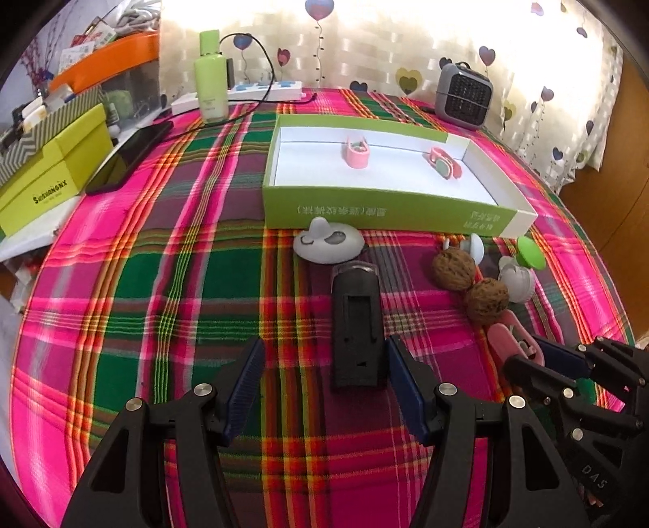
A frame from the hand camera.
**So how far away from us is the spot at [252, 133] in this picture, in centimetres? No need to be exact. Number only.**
27

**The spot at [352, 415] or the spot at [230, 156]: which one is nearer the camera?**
spot at [352, 415]

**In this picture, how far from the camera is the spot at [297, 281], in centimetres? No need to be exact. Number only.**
15

